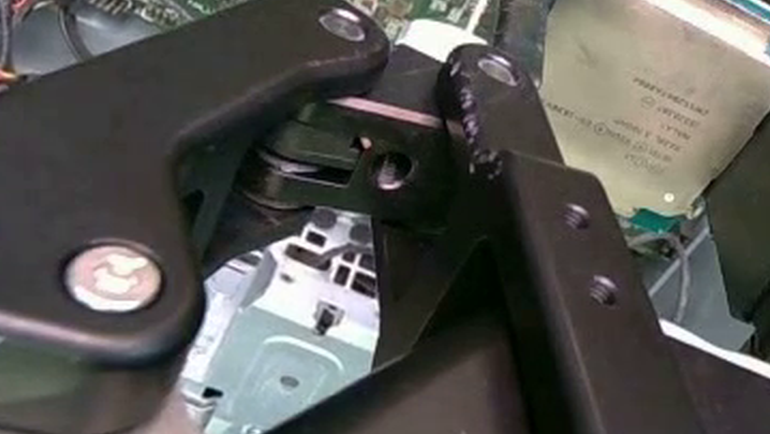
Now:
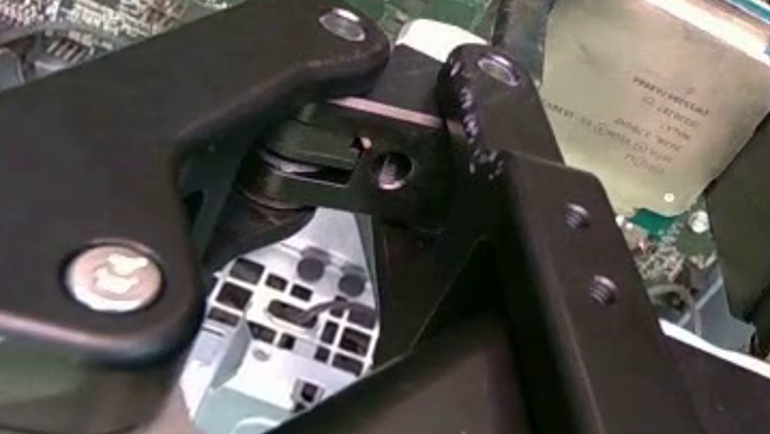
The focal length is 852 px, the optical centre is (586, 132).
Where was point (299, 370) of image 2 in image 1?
[321, 293]
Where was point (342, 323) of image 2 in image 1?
[353, 267]
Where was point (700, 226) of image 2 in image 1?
hidden
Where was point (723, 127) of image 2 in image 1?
moved
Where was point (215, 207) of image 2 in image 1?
on the gripper
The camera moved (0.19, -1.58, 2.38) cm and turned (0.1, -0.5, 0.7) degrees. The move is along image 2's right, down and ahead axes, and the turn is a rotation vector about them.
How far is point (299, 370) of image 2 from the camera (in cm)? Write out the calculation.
In image 1: (321, 293)
Lens distortion: small
With the camera's turn undone = (321, 293) rotated by (-0.1, 0.5, -0.7) degrees = (331, 297)
Disparity in y = 297 - 370 = -73 px
Pixels from centre = 297 - 132 = 165 px
Depth = (focal length * move down - pixels from centre * move ahead) / disparity = (852 * (-1.58) - 165 * 2.38) / (-73) = (-1346.16 - 392.7) / (-73) = -1738.86 / (-73) = 23.8 cm
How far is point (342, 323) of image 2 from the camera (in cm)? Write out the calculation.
In image 1: (353, 267)
Lens distortion: small
With the camera's turn undone = (353, 267) rotated by (-0.1, 0.5, -0.7) degrees = (363, 271)
Disparity in y = 271 - 323 = -52 px
Pixels from centre = 271 - 132 = 139 px
Depth = (focal length * move down - pixels from centre * move ahead) / disparity = (852 * (-1.58) - 139 * 2.38) / (-52) = (-1346.16 - 330.82) / (-52) = -1676.98 / (-52) = 32.2 cm
